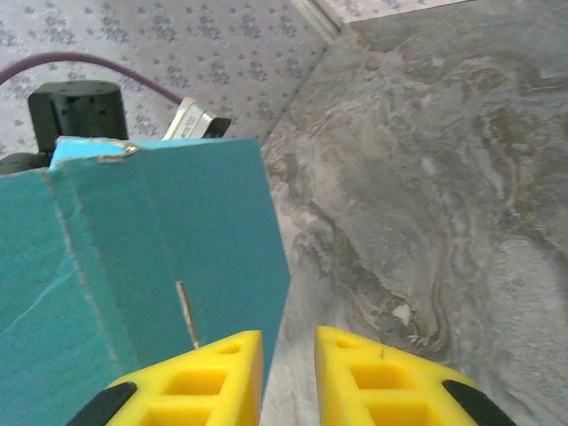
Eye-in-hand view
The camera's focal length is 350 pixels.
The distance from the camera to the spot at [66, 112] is twenty-eight centimetres.
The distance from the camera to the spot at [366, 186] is forty-eight centimetres.
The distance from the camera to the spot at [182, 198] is seventeen centimetres.
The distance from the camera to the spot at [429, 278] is thirty-five centimetres.
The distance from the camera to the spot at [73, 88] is twenty-nine centimetres.
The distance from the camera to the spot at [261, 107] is seventy-nine centimetres.
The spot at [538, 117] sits thirty-four centimetres from the camera.
